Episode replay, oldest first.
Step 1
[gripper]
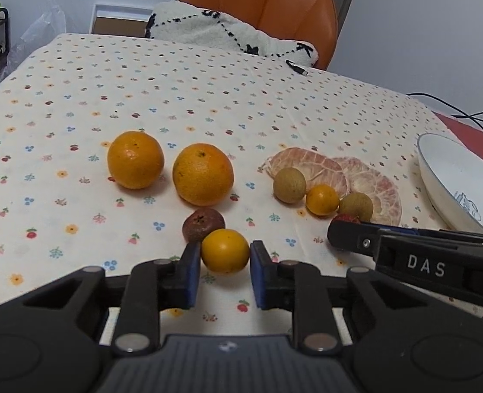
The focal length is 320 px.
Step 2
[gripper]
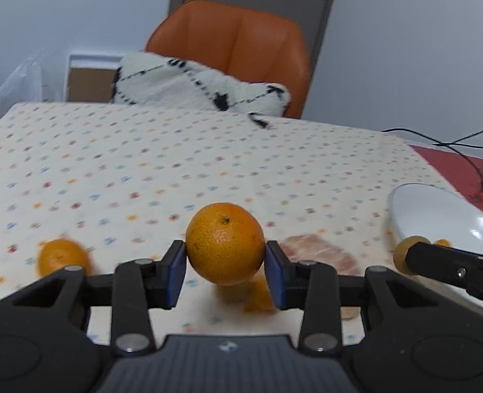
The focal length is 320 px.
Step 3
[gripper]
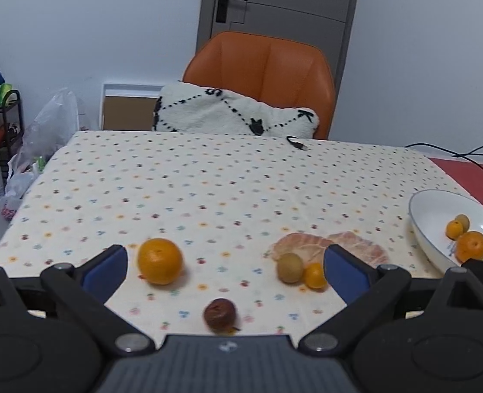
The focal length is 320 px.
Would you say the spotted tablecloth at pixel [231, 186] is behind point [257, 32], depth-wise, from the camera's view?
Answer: no
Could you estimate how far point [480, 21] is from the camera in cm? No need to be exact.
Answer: about 79 cm
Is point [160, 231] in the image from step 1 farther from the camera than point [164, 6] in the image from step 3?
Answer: no
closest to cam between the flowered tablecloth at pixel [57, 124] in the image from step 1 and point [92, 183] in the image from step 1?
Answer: point [92, 183] in the image from step 1
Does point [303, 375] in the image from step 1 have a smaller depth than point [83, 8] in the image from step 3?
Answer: yes
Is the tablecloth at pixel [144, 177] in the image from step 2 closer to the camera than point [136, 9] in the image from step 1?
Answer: yes
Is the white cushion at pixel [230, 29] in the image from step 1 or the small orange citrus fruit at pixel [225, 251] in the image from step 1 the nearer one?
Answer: the small orange citrus fruit
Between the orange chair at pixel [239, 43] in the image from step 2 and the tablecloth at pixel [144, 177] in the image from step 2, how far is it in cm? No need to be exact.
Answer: about 71 cm
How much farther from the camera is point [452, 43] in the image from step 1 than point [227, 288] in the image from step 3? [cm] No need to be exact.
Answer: 66 cm
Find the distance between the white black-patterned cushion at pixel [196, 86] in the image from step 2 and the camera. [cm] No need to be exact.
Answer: about 78 cm
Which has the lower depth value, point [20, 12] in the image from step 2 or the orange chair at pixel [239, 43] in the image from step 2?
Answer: the orange chair at pixel [239, 43] in the image from step 2
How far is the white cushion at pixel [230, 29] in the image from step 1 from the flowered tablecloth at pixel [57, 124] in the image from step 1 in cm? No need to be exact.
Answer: about 66 cm
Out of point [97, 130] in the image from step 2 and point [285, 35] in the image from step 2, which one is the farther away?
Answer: point [285, 35] in the image from step 2
